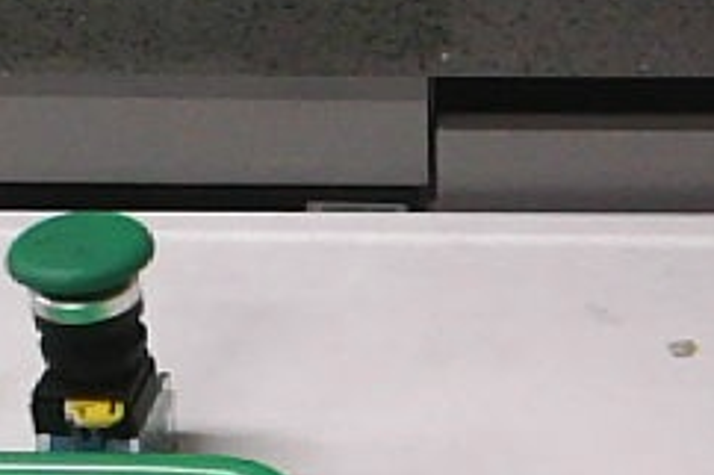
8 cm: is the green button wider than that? No
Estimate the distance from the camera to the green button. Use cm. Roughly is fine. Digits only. 37
